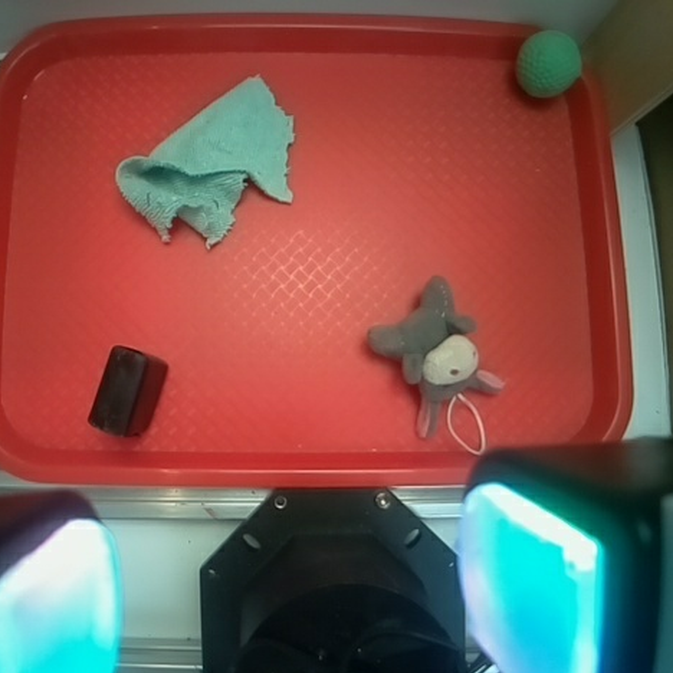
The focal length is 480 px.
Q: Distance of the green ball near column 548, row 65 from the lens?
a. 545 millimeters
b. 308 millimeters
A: b. 308 millimeters
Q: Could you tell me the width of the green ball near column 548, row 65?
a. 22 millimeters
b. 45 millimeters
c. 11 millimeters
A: b. 45 millimeters
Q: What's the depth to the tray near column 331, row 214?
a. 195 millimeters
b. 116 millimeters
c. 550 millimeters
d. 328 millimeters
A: d. 328 millimeters
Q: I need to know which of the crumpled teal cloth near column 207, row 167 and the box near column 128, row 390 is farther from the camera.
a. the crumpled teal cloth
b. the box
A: a. the crumpled teal cloth
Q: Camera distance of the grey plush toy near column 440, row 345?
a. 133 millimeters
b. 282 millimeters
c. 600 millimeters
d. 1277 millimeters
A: b. 282 millimeters
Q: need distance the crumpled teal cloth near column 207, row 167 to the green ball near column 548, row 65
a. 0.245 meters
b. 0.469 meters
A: a. 0.245 meters
